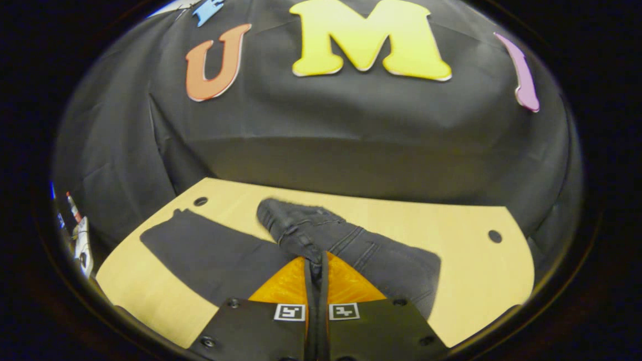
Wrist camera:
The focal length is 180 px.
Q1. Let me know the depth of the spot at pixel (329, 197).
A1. Approximately 24.4in.

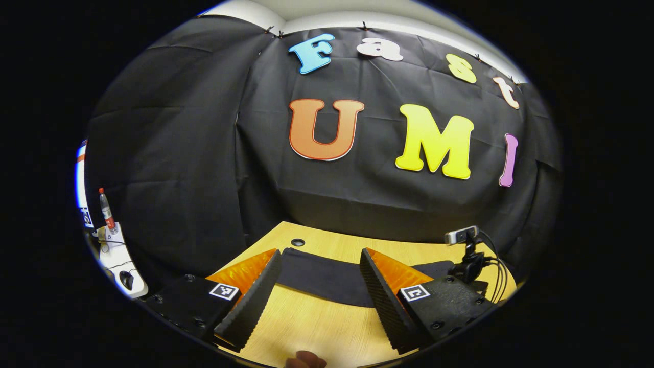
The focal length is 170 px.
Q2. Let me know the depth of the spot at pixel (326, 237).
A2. Approximately 24.9in.

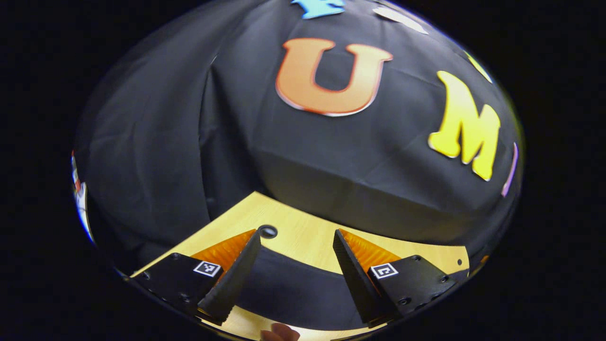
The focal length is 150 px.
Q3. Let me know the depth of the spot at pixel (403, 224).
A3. Approximately 10.6in.

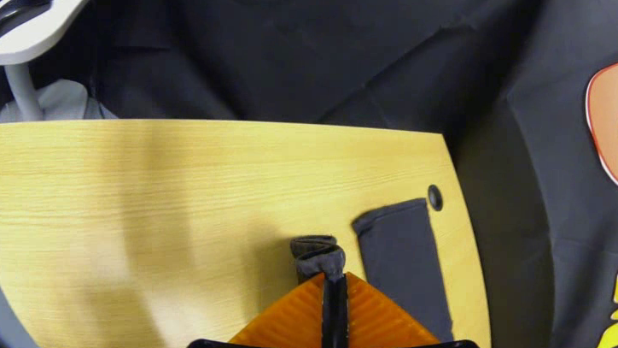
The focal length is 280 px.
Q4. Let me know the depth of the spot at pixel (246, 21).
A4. Approximately 22.4in.

